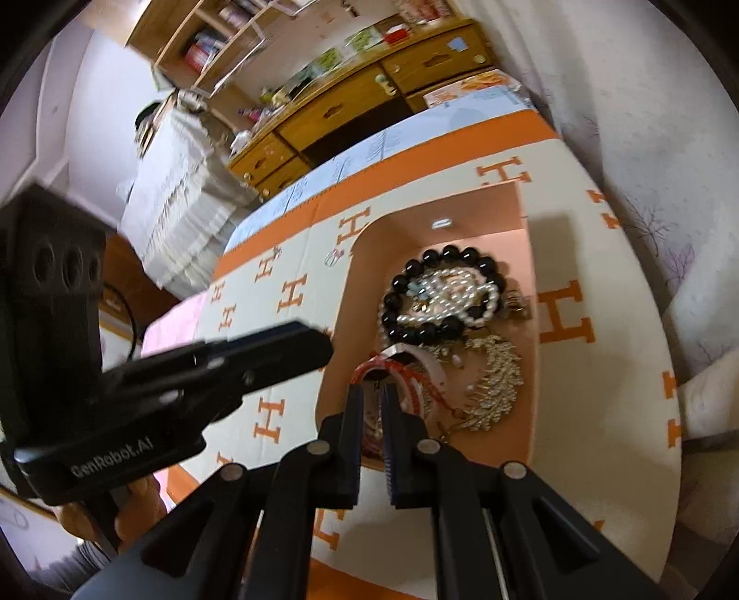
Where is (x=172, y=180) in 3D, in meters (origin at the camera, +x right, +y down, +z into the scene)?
(-1.114, -0.775, 1.152)

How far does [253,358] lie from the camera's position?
0.330 ft

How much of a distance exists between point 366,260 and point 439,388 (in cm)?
11.9

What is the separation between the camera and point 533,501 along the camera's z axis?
0.052 meters

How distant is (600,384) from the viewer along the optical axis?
11.8 cm

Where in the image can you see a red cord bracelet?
(406, 373)

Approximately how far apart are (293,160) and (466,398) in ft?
3.947

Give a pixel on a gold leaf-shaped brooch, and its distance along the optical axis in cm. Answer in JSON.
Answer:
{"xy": [496, 378], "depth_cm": 14.6}

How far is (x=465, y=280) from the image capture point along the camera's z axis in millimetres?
188

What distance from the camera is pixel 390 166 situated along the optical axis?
1.087 feet

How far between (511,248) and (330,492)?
0.634ft

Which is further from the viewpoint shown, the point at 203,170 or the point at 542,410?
the point at 203,170

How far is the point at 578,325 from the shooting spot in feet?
0.455

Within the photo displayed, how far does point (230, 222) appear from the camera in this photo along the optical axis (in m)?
1.278

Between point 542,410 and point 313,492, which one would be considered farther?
point 542,410

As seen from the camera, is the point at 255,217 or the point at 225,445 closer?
the point at 225,445

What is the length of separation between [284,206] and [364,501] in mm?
495

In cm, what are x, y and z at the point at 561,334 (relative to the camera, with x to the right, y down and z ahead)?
(11.7, 1.0, 14.4)

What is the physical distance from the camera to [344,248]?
30.8 centimetres
